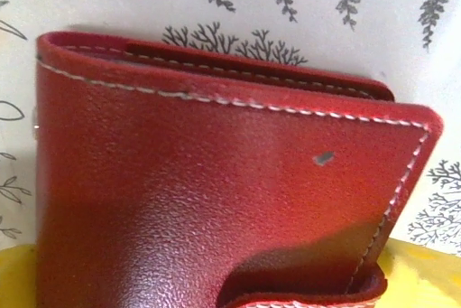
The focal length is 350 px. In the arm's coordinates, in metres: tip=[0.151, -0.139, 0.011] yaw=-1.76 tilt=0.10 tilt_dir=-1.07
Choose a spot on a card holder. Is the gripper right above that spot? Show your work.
Card holder: pixel (223, 194)
Where the gripper would land: (203, 258)
Gap right in the picture ~ 0.002 m
Gap up in the picture ~ 0.033 m
Picture right, in the arm's axes = (cos(yaw), sin(yaw)) = (cos(-1.76), sin(-1.76)) = (-0.188, -0.982)
Picture up, in the arm's axes = (-sin(yaw), cos(yaw)) = (0.982, -0.188)
Move = gap right * picture right + gap up * picture up = 0.002 * (-0.188, -0.982) + 0.033 * (0.982, -0.188) = (0.032, -0.008) m
Target = tip + move = (0.151, -0.139) + (0.032, -0.008) = (0.183, -0.147) m
Distance to move = sqrt(0.032**2 + (-0.008)**2) = 0.033 m
Lined up (within 0.02 m)? 0.033 >= 0.02, so no
